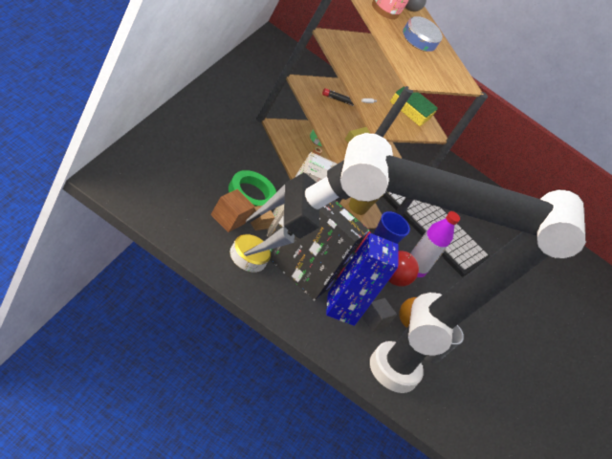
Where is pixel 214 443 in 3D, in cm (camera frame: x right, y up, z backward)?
(-24.8, -58.1, -318.1)

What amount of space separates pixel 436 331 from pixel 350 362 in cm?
22.3

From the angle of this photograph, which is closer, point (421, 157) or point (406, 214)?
point (406, 214)

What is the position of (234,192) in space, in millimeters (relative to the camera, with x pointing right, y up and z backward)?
(-159, 82, -2604)

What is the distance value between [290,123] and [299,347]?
72.5 centimetres

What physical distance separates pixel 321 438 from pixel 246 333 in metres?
0.395

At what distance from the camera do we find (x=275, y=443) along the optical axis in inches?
128.90

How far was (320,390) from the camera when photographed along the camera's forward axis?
348.5 cm

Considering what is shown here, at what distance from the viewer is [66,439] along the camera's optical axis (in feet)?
9.788

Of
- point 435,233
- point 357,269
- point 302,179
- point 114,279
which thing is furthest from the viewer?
point 114,279

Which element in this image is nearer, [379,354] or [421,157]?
[379,354]

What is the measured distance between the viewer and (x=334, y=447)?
3.358 meters

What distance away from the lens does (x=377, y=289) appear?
2488mm

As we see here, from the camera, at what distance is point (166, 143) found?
8.883 ft

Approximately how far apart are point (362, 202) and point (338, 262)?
1.130 ft

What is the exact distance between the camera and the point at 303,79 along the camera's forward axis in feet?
9.345

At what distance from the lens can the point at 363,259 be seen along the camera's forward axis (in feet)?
8.028
